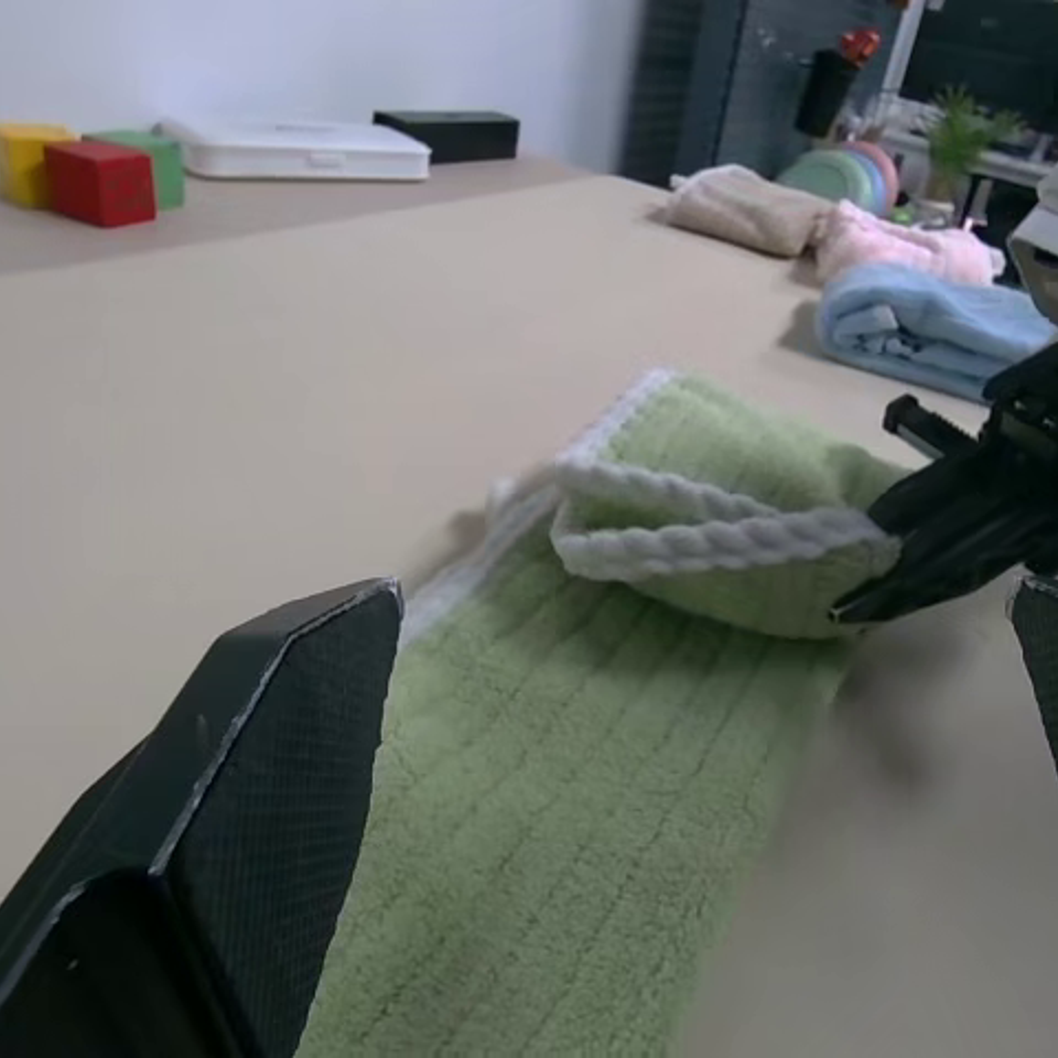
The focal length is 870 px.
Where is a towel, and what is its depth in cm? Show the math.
Pixel: (893, 320)
Edge pixels: (918, 385), (947, 283)
Apparent size = √((947 − 918)² + (385 − 283)²) = 106 px
Real size ≈ 6.2 cm
Depth = focal length × real size ÷ apparent size = 870 × 6.2 ÷ 106 = 50.9 cm
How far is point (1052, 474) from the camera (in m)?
0.232
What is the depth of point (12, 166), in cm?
49.2
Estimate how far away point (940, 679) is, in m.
0.263
